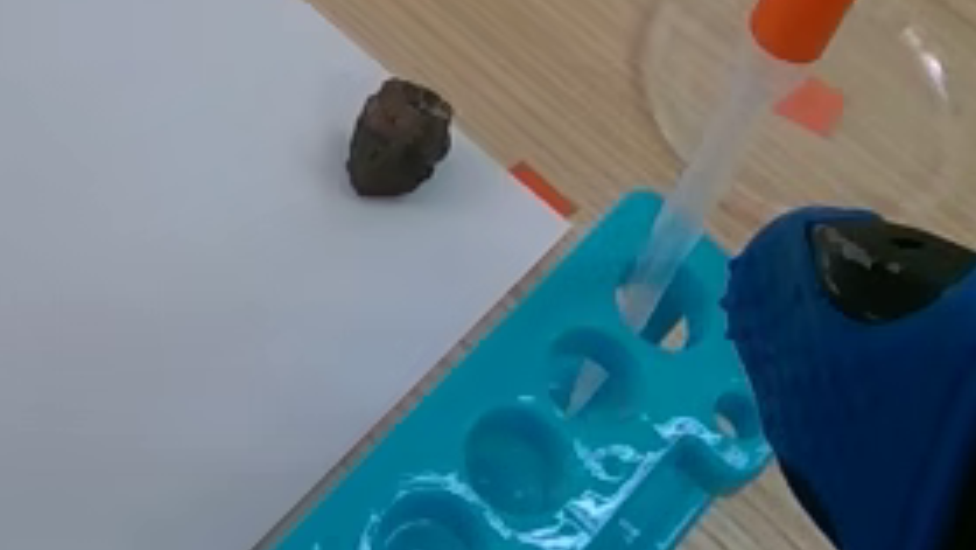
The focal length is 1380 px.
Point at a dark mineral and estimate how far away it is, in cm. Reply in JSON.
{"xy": [397, 148], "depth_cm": 33.2}
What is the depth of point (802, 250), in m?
0.105
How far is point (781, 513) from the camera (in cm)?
32.3
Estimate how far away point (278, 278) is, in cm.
32.8
